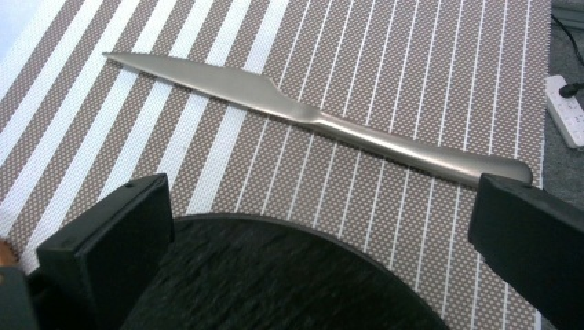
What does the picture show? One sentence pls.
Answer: A metal knife lies on a brown-and-white striped mat near a round black object, with black gripper fingers at the edges and a white power strip off to the right.
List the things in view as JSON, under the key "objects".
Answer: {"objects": ["metal knife", "striped placemat", "round black object", "white power strip", "black gripper fingers"]}
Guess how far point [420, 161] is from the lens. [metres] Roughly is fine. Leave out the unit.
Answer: 0.15
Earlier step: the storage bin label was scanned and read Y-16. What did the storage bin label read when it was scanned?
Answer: The storage bin label read Y-16.
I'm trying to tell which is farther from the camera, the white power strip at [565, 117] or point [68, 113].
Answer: white power strip at [565, 117]
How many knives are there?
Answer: There is one knife.
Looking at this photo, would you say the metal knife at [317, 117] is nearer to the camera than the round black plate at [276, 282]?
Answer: Nope.
